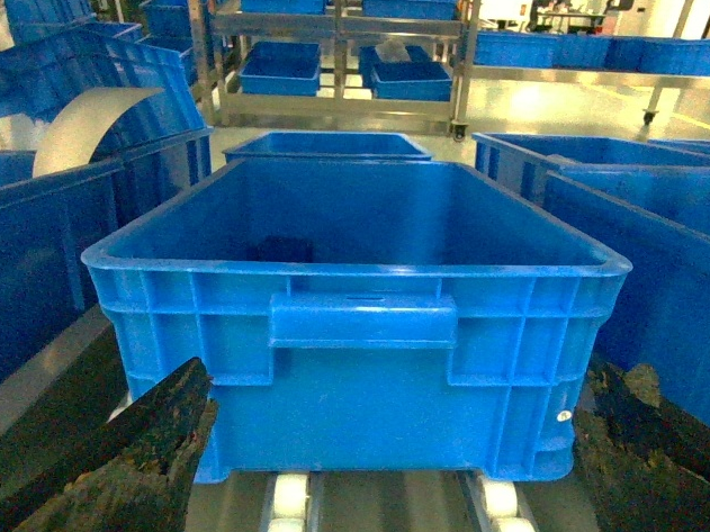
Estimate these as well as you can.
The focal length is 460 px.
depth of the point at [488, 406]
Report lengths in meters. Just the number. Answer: 0.287
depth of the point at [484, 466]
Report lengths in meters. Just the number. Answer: 0.308
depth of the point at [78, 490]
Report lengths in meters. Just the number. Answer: 0.064
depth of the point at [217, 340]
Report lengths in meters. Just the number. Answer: 0.263
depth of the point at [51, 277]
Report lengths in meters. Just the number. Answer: 0.474
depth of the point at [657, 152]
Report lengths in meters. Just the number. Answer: 0.913
